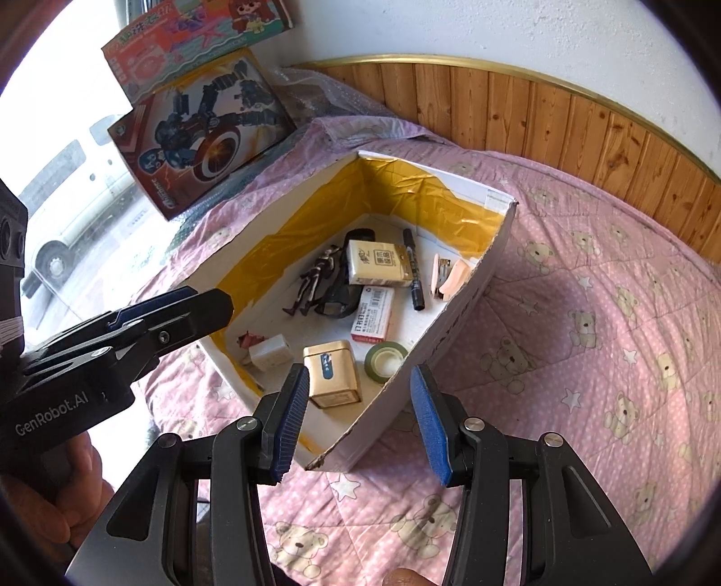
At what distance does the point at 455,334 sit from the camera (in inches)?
10.37

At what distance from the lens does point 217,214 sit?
0.501 m

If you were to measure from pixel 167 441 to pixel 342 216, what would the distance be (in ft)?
1.224

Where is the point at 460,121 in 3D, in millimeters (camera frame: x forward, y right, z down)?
(531, 247, -420)

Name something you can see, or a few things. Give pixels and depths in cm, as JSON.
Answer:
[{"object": "small white block", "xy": [271, 354], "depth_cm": 29.3}]

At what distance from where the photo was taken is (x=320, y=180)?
1.090ft

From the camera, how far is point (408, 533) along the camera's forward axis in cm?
18.0

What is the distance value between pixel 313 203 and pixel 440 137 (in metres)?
0.447

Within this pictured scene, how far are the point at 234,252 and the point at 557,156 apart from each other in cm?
65.2

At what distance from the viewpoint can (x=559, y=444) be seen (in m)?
0.060

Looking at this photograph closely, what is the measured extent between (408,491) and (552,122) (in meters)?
0.680

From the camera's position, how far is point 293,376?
10.9 cm

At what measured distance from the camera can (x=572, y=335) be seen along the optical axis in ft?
0.866

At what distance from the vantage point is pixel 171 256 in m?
0.477

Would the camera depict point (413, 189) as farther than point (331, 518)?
Yes

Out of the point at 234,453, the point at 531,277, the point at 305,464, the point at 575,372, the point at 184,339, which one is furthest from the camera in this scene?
the point at 531,277

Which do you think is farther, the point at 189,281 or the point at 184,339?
the point at 189,281

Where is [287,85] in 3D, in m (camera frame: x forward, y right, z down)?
(0.585, -0.190, -0.587)
